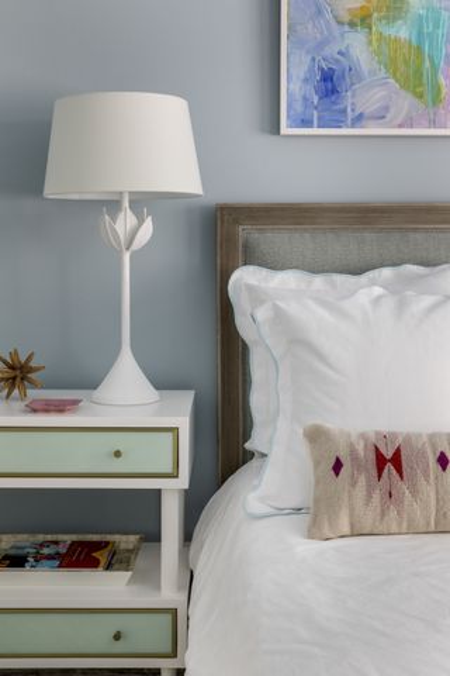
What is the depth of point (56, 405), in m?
2.09
